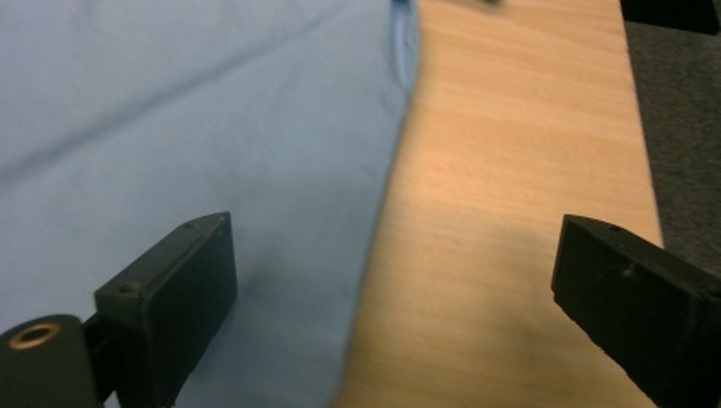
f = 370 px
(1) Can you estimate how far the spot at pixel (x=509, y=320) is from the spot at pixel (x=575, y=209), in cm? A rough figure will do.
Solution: The distance of the spot at pixel (x=575, y=209) from the spot at pixel (x=509, y=320) is about 5 cm.
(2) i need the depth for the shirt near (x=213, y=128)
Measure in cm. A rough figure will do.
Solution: From the lens, the shirt near (x=213, y=128) is about 13 cm away.
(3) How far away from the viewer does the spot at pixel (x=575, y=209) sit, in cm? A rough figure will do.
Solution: From the lens, the spot at pixel (x=575, y=209) is about 13 cm away.
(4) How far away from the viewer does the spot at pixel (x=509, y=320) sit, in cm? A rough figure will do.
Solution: The spot at pixel (x=509, y=320) is at a depth of 11 cm.
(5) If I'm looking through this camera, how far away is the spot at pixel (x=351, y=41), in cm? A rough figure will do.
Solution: The camera is separated from the spot at pixel (x=351, y=41) by 15 cm.
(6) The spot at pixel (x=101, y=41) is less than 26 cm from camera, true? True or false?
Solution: True.
